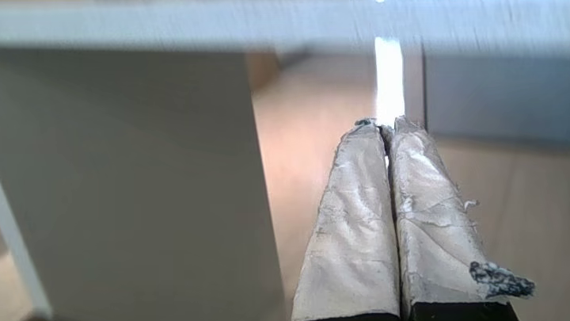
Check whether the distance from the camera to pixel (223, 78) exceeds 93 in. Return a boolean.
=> false
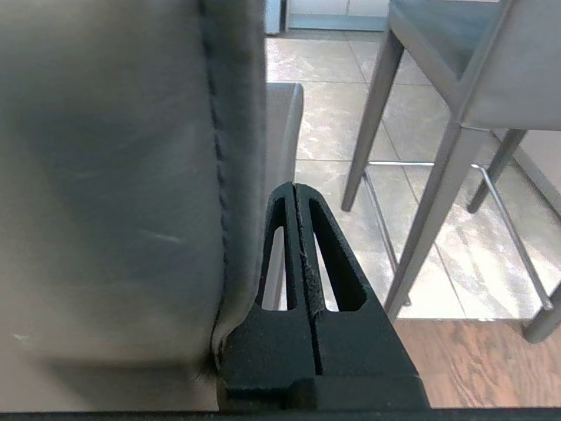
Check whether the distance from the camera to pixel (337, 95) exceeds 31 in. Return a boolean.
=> true
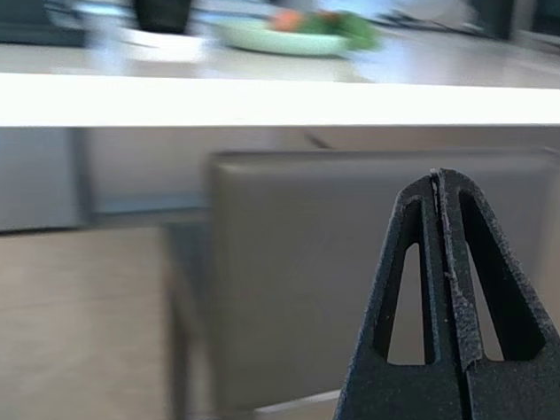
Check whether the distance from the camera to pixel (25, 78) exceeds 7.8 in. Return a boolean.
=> true
